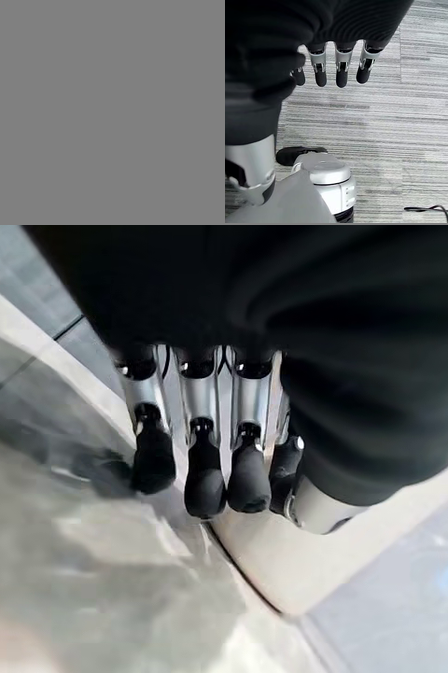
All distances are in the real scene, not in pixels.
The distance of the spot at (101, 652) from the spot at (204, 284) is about 3 inches.
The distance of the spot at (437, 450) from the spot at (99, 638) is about 3 inches.
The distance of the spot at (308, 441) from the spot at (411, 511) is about 7 inches.
